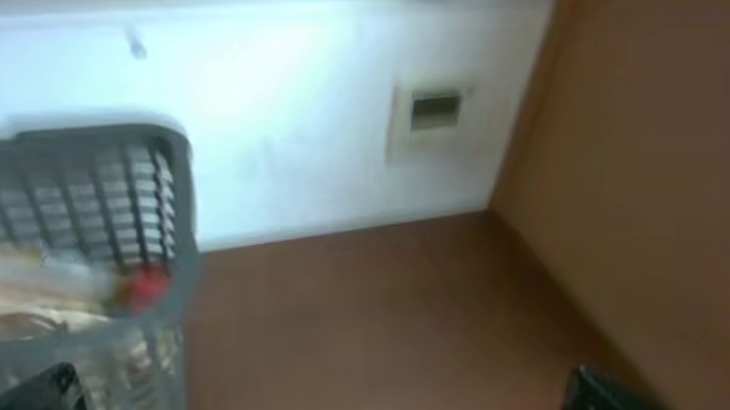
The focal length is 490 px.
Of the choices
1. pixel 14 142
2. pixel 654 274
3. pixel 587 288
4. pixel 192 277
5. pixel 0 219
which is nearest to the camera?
pixel 192 277

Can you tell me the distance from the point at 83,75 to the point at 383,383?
0.526m

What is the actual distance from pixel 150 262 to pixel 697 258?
2.160 ft

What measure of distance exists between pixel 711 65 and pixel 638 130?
0.110 meters

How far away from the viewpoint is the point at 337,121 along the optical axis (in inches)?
28.11

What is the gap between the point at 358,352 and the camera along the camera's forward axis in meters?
0.650

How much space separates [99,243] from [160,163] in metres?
0.152

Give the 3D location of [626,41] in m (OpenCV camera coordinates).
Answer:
(0.320, -0.202, 0.627)

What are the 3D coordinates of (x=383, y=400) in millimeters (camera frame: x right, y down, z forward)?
(22, 241, 599)

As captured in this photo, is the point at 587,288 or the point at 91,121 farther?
the point at 587,288

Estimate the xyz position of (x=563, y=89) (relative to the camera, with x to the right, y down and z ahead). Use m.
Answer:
(0.287, -0.169, 0.737)

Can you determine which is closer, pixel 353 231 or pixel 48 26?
pixel 48 26

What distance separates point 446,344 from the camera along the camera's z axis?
0.676 meters

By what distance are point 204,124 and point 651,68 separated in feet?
1.827

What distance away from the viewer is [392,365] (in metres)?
0.639

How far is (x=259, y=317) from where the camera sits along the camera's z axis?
2.211 feet

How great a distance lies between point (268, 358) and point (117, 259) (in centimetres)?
23.5

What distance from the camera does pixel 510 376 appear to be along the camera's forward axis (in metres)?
0.647

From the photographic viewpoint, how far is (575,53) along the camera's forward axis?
27.70 inches

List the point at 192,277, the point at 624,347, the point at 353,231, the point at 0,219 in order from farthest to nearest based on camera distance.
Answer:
the point at 353,231 > the point at 624,347 > the point at 0,219 > the point at 192,277

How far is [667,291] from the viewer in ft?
2.022

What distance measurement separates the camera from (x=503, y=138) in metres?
0.850

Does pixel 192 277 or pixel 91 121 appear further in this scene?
pixel 91 121
